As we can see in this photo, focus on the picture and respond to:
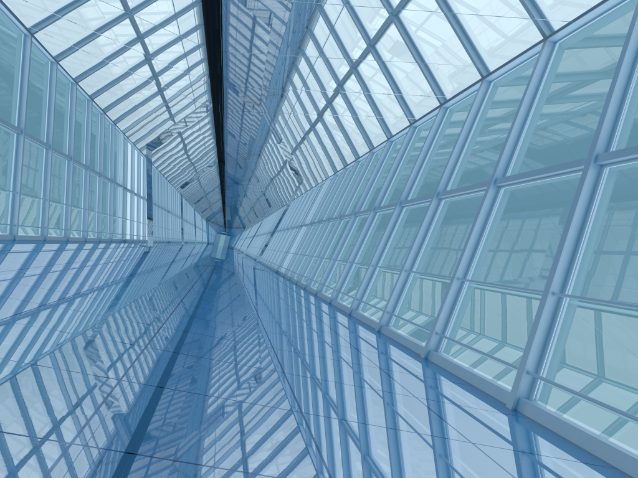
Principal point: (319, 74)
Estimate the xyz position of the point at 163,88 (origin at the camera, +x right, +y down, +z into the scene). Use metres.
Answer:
(-3.57, 0.32, 12.12)

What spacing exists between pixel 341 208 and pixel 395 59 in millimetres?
21525

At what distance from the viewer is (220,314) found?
6.23 meters

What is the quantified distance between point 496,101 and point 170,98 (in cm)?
3119

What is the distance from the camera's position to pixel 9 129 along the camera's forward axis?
11258mm

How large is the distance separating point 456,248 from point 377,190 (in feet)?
19.7

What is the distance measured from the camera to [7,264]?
682 centimetres

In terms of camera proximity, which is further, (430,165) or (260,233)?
(260,233)

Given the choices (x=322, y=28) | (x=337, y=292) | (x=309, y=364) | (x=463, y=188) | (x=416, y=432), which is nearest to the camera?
(x=416, y=432)

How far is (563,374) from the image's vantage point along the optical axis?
34505 millimetres

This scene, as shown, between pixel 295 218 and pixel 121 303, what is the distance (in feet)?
63.3

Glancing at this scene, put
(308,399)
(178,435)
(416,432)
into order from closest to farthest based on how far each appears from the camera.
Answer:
(178,435), (416,432), (308,399)

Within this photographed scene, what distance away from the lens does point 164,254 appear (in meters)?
18.5

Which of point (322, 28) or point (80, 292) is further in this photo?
point (322, 28)

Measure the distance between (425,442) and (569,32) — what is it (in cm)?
595

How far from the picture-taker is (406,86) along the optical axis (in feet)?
33.1

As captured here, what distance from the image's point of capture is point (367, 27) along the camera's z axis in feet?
24.0

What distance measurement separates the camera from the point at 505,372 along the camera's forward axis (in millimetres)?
31463

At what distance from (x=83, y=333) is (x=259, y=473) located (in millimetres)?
2302

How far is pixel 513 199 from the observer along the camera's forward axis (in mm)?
35387

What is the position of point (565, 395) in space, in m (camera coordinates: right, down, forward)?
(16.05, 20.92, 34.36)

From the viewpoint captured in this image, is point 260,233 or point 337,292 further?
point 260,233

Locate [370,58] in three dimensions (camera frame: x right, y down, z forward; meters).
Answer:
(0.83, -0.27, 8.53)
